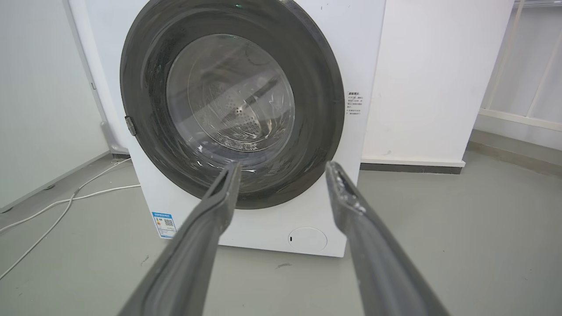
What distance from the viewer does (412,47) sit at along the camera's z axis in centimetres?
88.6

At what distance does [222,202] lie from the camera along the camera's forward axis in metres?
0.086

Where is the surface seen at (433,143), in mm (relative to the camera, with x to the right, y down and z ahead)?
(753, -71, 1059)

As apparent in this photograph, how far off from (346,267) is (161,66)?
732 millimetres

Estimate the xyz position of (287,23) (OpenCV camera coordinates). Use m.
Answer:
(0.010, -0.223, 0.351)

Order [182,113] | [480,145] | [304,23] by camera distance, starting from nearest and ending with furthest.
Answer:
[304,23], [182,113], [480,145]

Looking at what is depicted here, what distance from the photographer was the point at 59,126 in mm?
1018

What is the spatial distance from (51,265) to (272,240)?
743 mm

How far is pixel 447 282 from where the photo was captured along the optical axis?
604 mm

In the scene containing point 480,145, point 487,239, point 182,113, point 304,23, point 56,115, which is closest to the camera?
point 304,23

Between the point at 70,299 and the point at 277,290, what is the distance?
0.591 meters

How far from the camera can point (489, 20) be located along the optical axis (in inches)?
31.56

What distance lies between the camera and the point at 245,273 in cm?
65.2

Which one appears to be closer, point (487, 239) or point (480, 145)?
point (487, 239)

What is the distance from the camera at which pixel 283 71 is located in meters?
0.429

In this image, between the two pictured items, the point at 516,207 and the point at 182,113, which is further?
the point at 516,207

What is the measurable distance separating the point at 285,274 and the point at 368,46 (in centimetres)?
63.0

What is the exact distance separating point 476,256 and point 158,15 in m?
1.085

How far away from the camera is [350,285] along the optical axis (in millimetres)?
601

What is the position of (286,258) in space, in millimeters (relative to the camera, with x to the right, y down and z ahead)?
(16, 324, 699)

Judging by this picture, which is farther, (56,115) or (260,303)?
(56,115)

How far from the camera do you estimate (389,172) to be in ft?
3.831

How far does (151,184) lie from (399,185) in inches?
41.43
